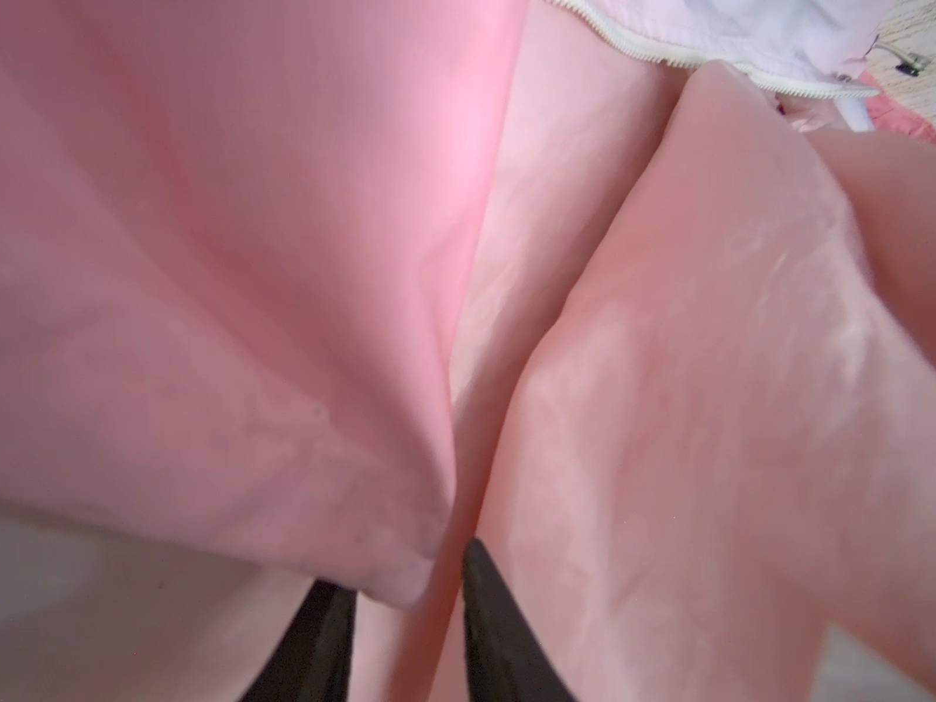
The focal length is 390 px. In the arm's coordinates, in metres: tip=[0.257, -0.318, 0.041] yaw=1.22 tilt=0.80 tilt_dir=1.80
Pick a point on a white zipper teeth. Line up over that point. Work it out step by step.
White zipper teeth: at (647, 50)
Spot straight below the gripper: (396, 559)
Error right in the picture ≈ 0.162 m
Error up in the picture ≈ 0.177 m
Picture right, in the arm's axes = (cos(yaw), sin(yaw)) = (cos(1.22), sin(1.22)) = (0.344, 0.939)
Picture up, in the arm's axes = (-sin(yaw), cos(yaw)) = (-0.939, 0.344)
Move = error right × picture right + error up × picture up = 0.162 × (0.344, 0.939) + 0.177 × (-0.939, 0.344) = (-0.110, 0.213) m
New position = tip + move = (0.257, -0.318) + (-0.110, 0.213) = (0.147, -0.105) m
Length of the move = √((-0.110)² + 0.213²) = 0.240 m
Already lined up (within 0.02 m)? 0.240 ≥ 0.02, so no
